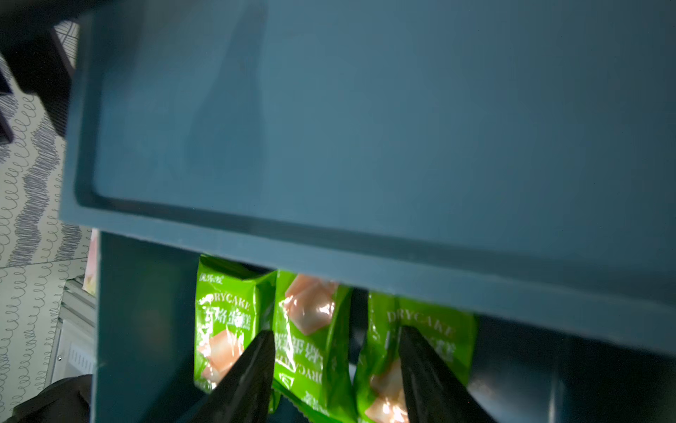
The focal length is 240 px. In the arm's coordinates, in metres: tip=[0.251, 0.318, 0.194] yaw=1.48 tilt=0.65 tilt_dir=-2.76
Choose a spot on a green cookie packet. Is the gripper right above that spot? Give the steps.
Green cookie packet: pixel (447, 326)
Going straight down, the gripper lands at: (344, 332)
Gap right in the image ≈ 0.042 m
Gap up in the image ≈ 0.007 m
Image right, in the arm's axes = (cos(yaw), sin(yaw)) = (cos(1.48), sin(1.48)) = (0.091, 0.996)
Image up, in the arm's axes = (-sin(yaw), cos(yaw)) = (-0.996, 0.091)
Move = gap right × image right + gap up × image up = 0.042 × (0.091, 0.996) + 0.007 × (-0.996, 0.091) = (-0.003, 0.042) m
Target = tip + move = (0.251, 0.318) + (-0.003, 0.042) = (0.248, 0.360) m
Distance to move = √((-0.003)² + 0.042²) = 0.042 m
Lined up (within 0.02 m)? 0.042 ≥ 0.02, so no
